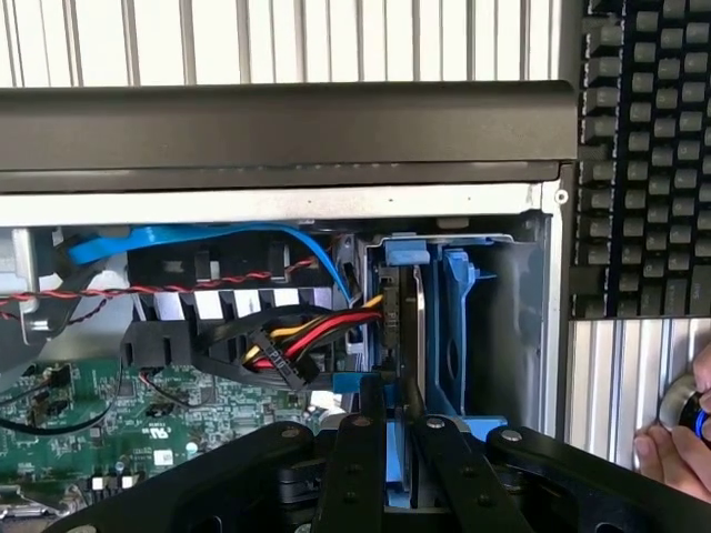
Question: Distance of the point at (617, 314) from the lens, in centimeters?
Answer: 31.0

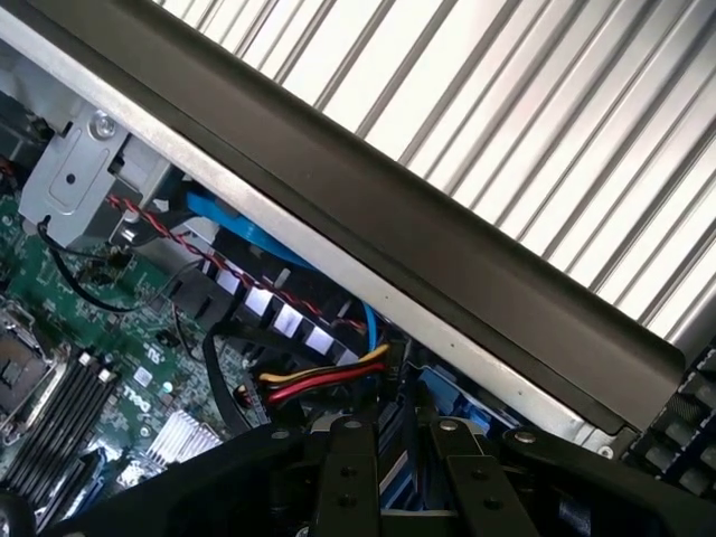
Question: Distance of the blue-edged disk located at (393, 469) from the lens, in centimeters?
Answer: 17.7

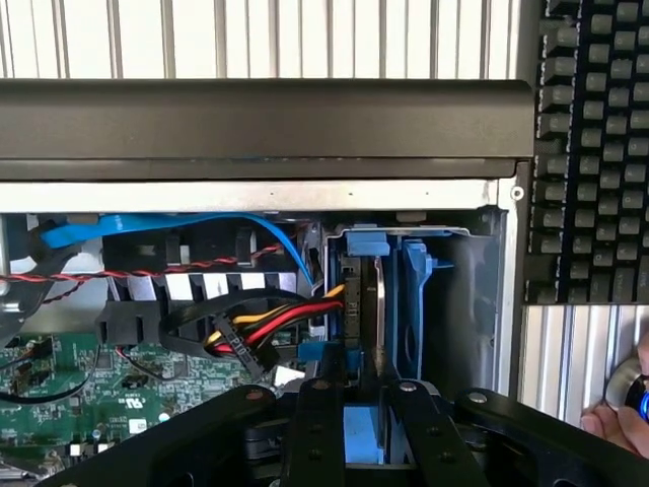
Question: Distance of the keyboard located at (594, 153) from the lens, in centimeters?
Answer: 28.6

